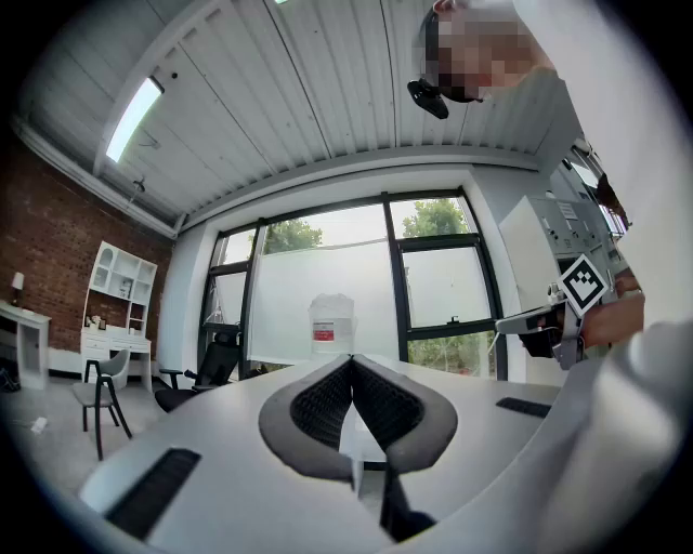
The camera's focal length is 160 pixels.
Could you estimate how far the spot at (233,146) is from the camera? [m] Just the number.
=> 1.268
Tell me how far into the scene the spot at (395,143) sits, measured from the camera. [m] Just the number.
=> 1.416
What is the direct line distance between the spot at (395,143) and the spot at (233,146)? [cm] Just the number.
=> 173.7
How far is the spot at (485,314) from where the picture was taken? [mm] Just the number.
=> 1205
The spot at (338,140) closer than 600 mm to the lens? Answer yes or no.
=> No
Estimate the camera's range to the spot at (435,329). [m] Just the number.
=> 1.248
